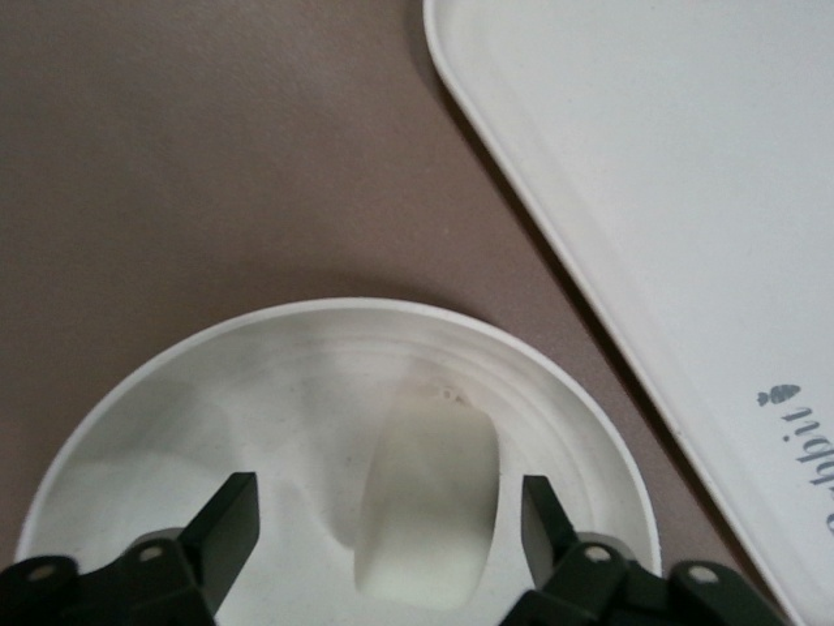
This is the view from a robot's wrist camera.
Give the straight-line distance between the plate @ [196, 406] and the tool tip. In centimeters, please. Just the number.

7.0

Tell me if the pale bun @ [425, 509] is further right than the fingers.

yes

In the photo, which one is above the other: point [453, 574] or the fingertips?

the fingertips

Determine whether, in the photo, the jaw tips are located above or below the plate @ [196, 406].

below

